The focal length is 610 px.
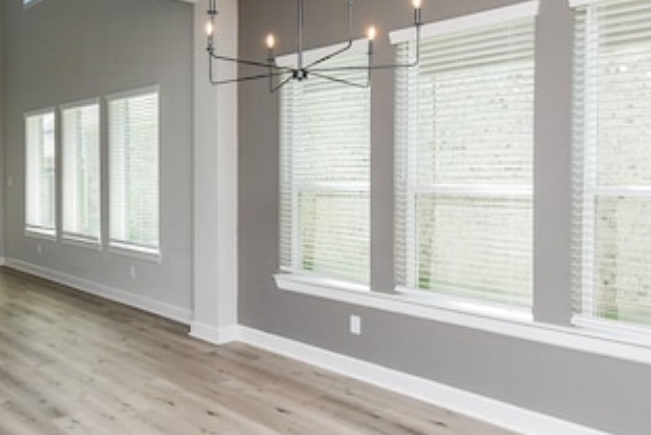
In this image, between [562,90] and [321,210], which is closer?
[562,90]

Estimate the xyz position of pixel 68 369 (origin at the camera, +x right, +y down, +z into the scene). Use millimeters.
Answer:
(-1828, 1079, 4090)

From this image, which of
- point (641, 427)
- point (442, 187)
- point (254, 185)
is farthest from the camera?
point (254, 185)

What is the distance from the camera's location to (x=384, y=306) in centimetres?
412

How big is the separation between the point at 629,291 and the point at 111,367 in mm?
3175

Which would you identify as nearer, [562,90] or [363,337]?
[562,90]

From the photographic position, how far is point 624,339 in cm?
327

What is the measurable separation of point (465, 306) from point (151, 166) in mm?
3460

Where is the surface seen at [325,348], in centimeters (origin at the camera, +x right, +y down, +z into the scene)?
(-4, 93, 447)

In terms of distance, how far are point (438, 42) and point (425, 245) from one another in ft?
4.08

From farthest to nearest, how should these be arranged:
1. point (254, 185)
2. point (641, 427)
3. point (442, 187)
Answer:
point (254, 185) → point (442, 187) → point (641, 427)

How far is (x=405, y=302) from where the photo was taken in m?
4.02

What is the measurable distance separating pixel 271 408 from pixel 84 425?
1082mm

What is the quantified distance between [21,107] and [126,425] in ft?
20.1

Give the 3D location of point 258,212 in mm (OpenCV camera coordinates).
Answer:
(-564, -47, 4888)

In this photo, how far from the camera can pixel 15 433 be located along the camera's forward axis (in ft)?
9.96

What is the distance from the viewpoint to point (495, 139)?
3659 millimetres

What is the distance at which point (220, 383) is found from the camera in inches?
158

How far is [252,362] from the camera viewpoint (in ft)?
14.8

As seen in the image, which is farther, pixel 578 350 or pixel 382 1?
pixel 382 1

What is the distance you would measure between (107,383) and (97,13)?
4320 mm

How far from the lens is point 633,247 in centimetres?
329

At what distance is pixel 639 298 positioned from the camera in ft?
10.8
